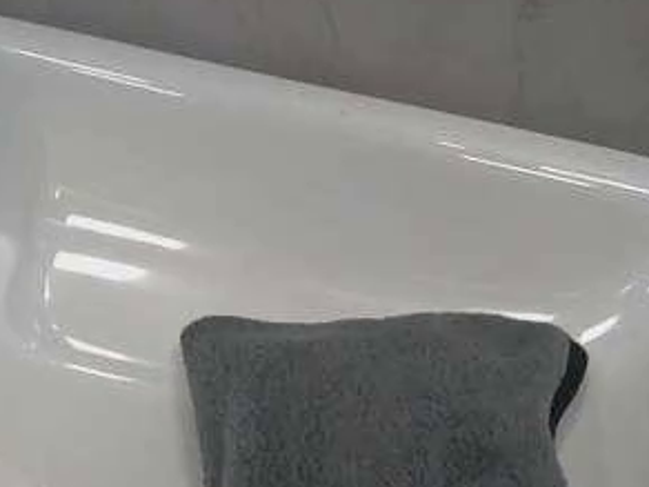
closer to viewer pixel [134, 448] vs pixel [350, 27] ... Pixel [134, 448]
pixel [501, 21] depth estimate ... 11.2 inches
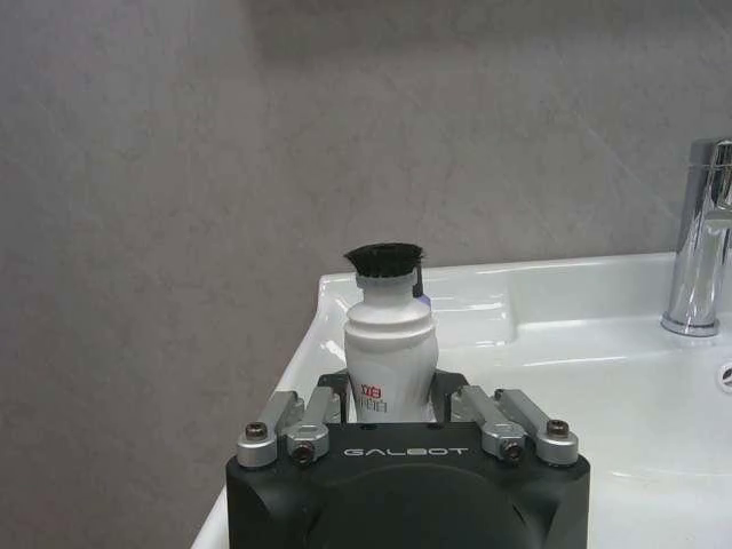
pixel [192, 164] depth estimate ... 20.6 inches
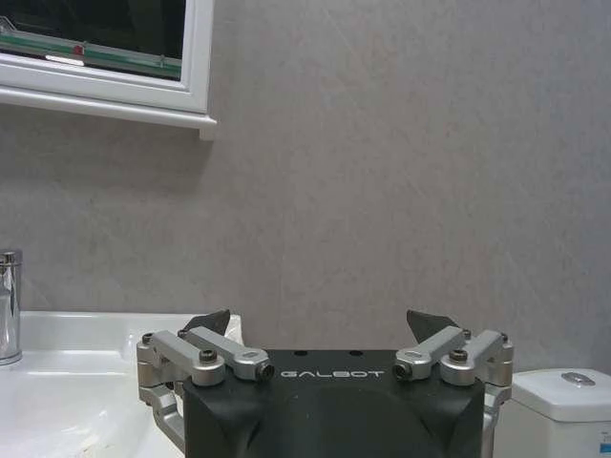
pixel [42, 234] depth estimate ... 27.8 inches
